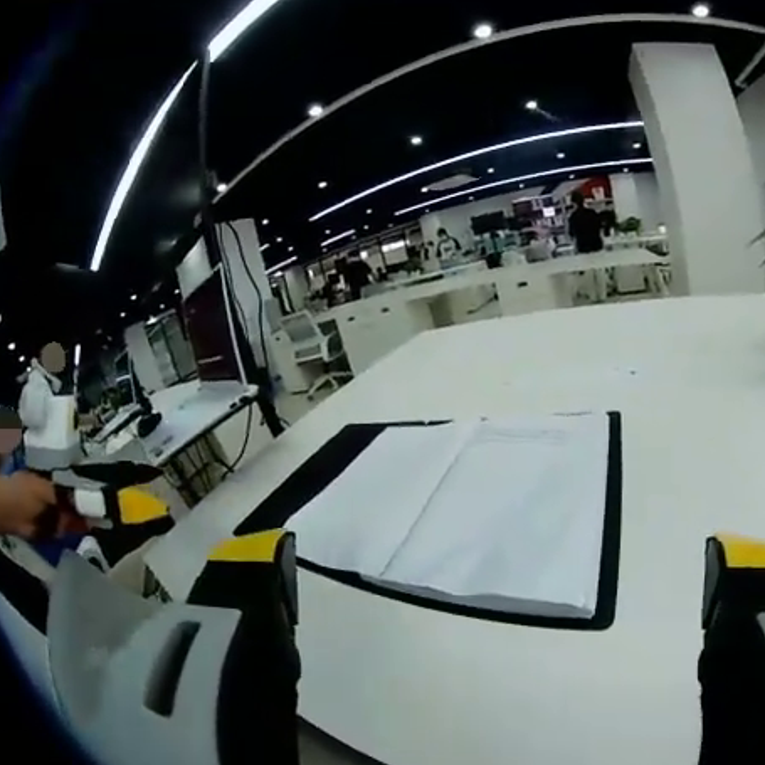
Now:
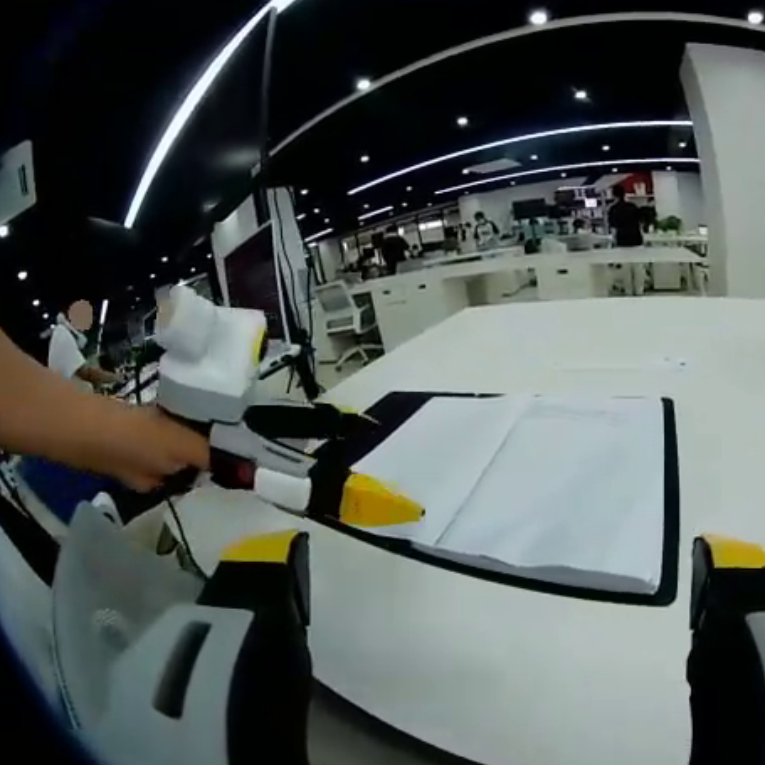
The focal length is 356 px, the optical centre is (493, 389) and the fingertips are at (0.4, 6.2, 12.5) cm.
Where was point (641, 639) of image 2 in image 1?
[581, 661]
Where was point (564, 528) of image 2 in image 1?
[502, 554]
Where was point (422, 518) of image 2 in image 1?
[370, 550]
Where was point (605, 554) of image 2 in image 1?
[539, 579]
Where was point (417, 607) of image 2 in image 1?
[367, 634]
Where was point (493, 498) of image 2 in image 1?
[435, 527]
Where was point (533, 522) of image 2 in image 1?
[474, 549]
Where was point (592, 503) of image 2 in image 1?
[530, 528]
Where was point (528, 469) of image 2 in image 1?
[470, 497]
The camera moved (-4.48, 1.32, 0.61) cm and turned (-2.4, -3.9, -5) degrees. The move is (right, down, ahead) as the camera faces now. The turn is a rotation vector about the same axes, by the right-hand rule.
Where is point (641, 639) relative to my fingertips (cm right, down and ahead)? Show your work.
Match in image 1: (581, 661)
Lens distortion: too large to triangulate
Depth ≈ 18.0 cm
Right of the camera ≈ 9.9 cm
Down from the camera ≈ 16.8 cm
From the fingertips = (right, down, depth) - fingertips = (9.9, 16.8, 18.0) - (0.4, 6.2, 12.5) = (9.5, 10.6, 5.5) cm
Is that point where the fingertips would close? no
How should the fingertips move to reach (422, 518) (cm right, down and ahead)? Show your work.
Match in image 1: (370, 550)
Lens distortion: too large to triangulate
Depth ≈ 32.1 cm
Right of the camera ≈ -6.8 cm
Down from the camera ≈ 12.4 cm
From the fingertips = (right, down, depth) - fingertips = (-6.8, 12.4, 32.1) - (0.4, 6.2, 12.5) = (-7.2, 6.2, 19.6) cm
Is that point where the fingertips would close? no
